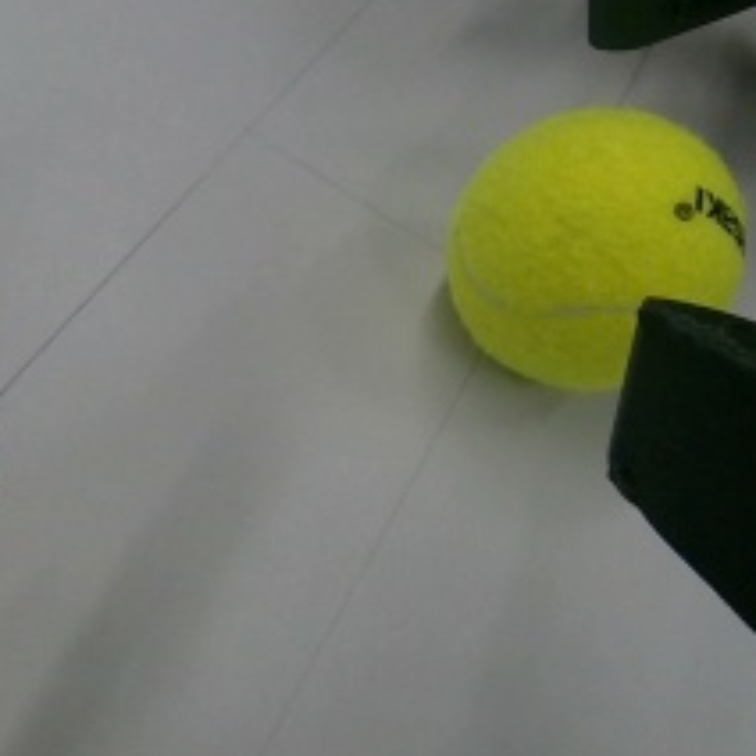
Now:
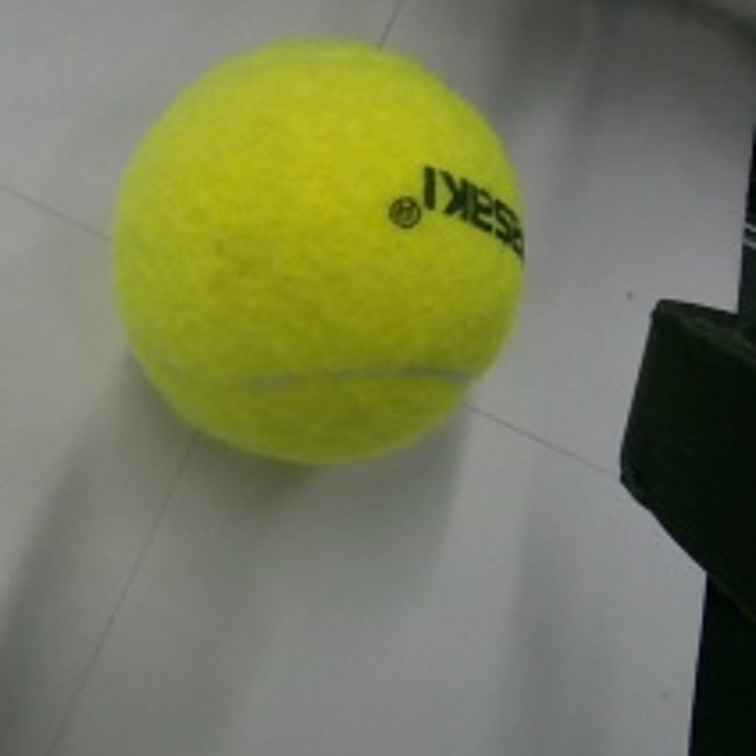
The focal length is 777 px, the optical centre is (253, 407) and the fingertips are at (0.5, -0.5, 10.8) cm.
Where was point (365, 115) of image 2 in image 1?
[662, 151]
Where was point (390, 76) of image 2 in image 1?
[675, 132]
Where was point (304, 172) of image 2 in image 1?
[622, 180]
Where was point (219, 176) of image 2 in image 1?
[565, 178]
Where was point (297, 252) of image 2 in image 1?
[613, 227]
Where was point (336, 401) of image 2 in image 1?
[616, 328]
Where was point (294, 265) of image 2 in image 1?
[610, 234]
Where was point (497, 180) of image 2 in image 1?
[736, 204]
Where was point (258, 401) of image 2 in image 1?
[562, 324]
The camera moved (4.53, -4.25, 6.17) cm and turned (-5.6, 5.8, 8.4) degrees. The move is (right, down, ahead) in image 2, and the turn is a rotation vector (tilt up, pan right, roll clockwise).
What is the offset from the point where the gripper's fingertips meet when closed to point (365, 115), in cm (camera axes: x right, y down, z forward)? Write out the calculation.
In image 1: (662, 151)
Lens distortion: small
Without the rotation = (662, 151) rotated by (5.6, -5.8, -8.4) degrees = (534, 26)
Disparity in x = 534 − 365 = 169 px
Pixels from centre = 534 − 253 = 281 px
Depth = (focal length × move right − pixels from centre × move ahead) ÷ disparity = (777 × 4.53 − 281 × 6.17) ÷ 169 = (3519.81 − 1733.77) ÷ 169 = 1786.04 ÷ 169 = 10.6 cm
Right of the camera = (x − centre x) × depth ÷ focal length = (365 − 253) × 10.6 ÷ 777 = 1.5 cm
Down from the camera = (y − centre y) × depth ÷ focal length = (115 − 407) × 10.6 ÷ 777 = -4.0 cm
Offset = (right, down, depth) − fingertips = (1.5, -4.0, 10.6) − (0.5, -0.5, 10.8) = (1.0, -3.5, -0.2) cm
Would closing now pinch that exact spot? no
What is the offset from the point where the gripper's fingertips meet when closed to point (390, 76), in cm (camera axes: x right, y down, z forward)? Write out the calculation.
In image 1: (675, 132)
Lens distortion: small
Without the rotation = (675, 132) rotated by (5.6, -5.8, -8.4) degrees = (545, 5)
Disparity in x = 545 − 390 = 155 px
Pixels from centre = 545 − 253 = 292 px
Depth = (focal length × move right − pixels from centre × move ahead) ÷ disparity = (777 × 4.53 − 292 × 6.17) ÷ 155 = (3519.81 − 1801.64) ÷ 155 = 1718.17 ÷ 155 = 11.1 cm
Right of the camera = (x − centre x) × depth ÷ focal length = (390 − 253) × 11.1 ÷ 777 = 2.0 cm
Down from the camera = (y − centre y) × depth ÷ focal length = (76 − 407) × 11.1 ÷ 777 = -4.7 cm
Offset = (right, down, depth) − fingertips = (2.0, -4.7, 11.1) − (0.5, -0.5, 10.8) = (1.5, -4.2, 0.3) cm
Would closing now pinch that exact spot? no
